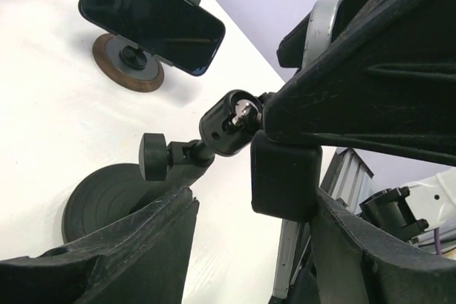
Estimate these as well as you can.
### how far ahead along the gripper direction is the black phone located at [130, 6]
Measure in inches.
Roughly 10.0 inches.

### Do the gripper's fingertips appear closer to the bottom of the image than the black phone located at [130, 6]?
Yes.

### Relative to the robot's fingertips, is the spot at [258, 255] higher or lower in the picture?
The spot at [258, 255] is lower in the picture.

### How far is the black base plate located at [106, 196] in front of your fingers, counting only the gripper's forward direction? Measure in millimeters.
72 millimeters forward.

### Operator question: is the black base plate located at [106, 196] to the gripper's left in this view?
Yes.

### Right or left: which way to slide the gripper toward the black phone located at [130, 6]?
Going by the photo, left.

